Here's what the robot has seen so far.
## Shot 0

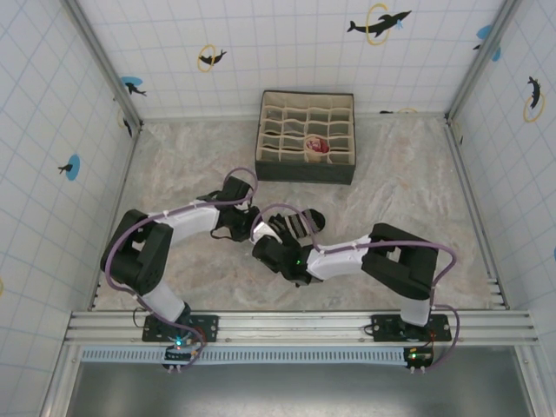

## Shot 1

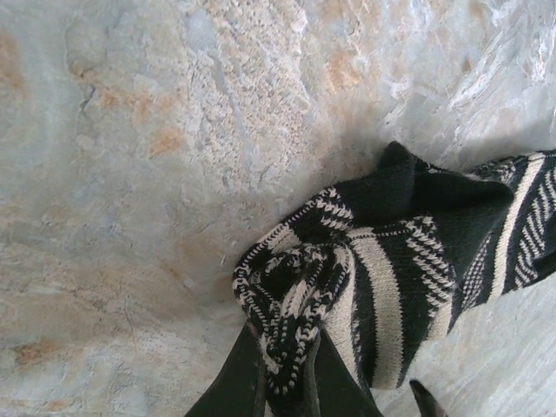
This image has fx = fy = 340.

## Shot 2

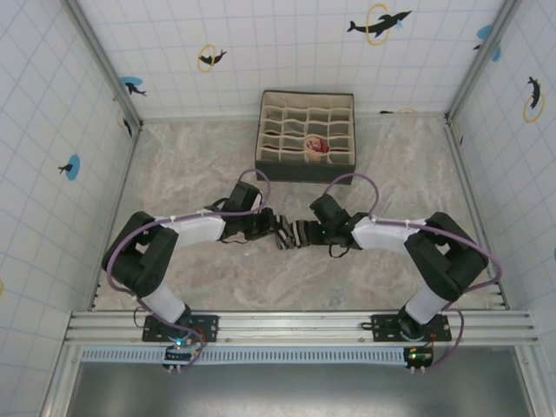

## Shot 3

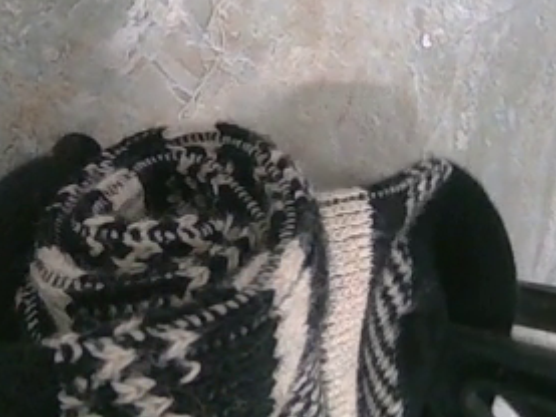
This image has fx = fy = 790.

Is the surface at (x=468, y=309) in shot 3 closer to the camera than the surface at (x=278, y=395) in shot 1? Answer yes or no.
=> No.
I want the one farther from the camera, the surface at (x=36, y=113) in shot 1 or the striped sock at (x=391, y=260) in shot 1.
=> The striped sock at (x=391, y=260) in shot 1.
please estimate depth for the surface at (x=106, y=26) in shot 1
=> 0.064 m.
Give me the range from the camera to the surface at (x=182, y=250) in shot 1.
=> 0.089 m.
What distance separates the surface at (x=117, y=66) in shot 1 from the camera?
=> 0.067 m.
